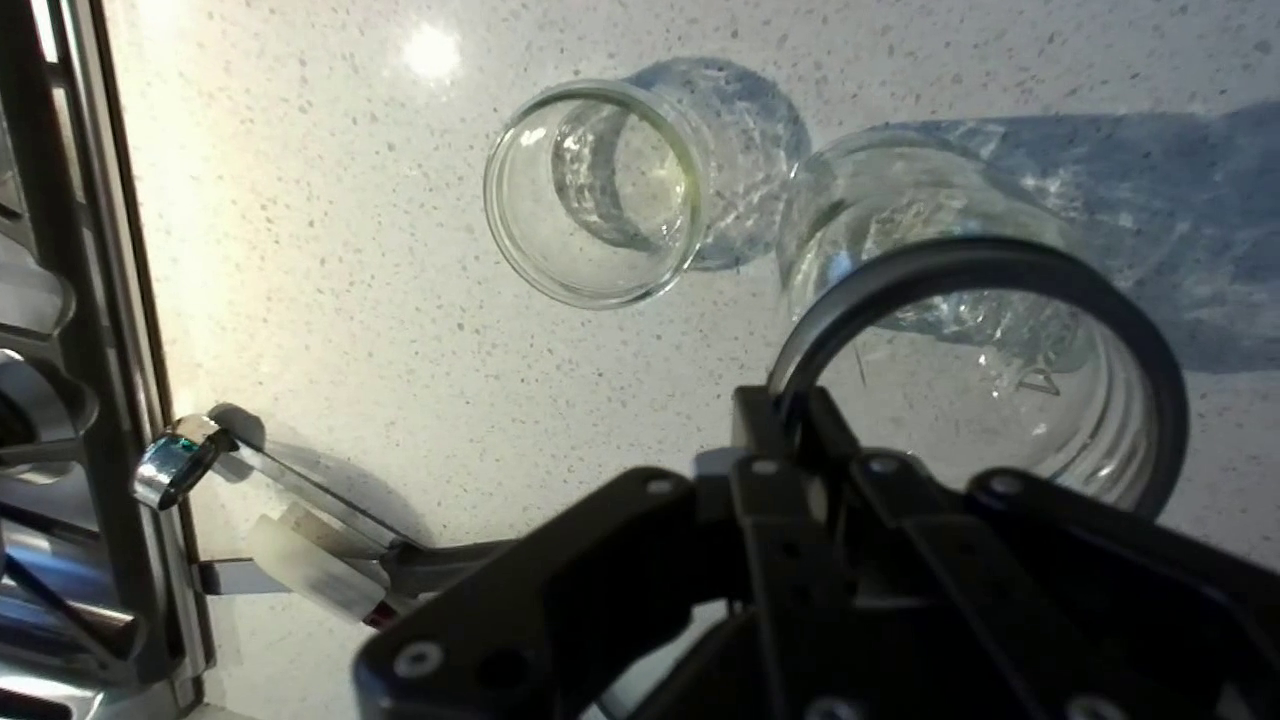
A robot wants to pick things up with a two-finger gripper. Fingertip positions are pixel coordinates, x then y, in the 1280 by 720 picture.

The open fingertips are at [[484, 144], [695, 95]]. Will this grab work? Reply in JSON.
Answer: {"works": true}

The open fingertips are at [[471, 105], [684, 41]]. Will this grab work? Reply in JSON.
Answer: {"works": false, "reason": "slips"}

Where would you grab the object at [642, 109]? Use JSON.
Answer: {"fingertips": [[503, 98], [560, 149]]}

